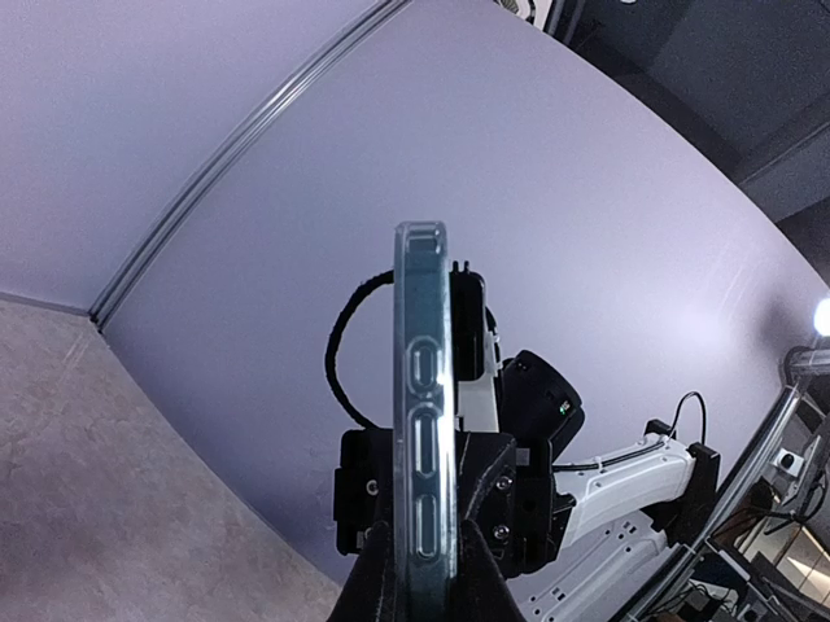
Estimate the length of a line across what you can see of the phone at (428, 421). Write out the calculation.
Actual span ≈ 1.1 cm
Endpoints: (393, 422), (452, 421)
Span in the image = √((452 - 393)² + (422 - 421)²) = 59 px
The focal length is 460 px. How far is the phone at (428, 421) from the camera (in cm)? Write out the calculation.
Distance = focal length · actual span / span in the image = 460 · 1.1 / 59 = 8.6 cm
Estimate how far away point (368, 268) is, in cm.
68.6
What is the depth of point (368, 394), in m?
0.655
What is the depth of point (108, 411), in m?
0.480
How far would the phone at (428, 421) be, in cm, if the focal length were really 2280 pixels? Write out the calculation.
Distance = focal length · actual span / span in the image = 2280 · 1.1 / 59 = 42.5 cm
